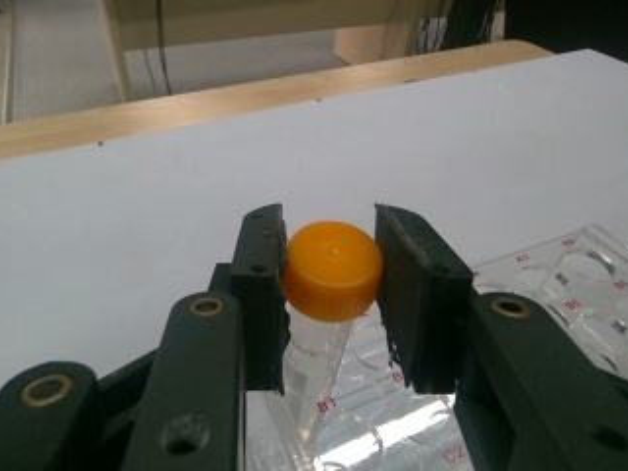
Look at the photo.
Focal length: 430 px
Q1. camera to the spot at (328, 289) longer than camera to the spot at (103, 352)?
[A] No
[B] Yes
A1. [A]

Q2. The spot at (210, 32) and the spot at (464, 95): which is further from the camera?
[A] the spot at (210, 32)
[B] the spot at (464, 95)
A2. [A]

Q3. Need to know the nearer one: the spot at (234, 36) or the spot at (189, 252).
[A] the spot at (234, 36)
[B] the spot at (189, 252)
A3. [B]

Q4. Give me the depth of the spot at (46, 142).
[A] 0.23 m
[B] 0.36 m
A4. [B]

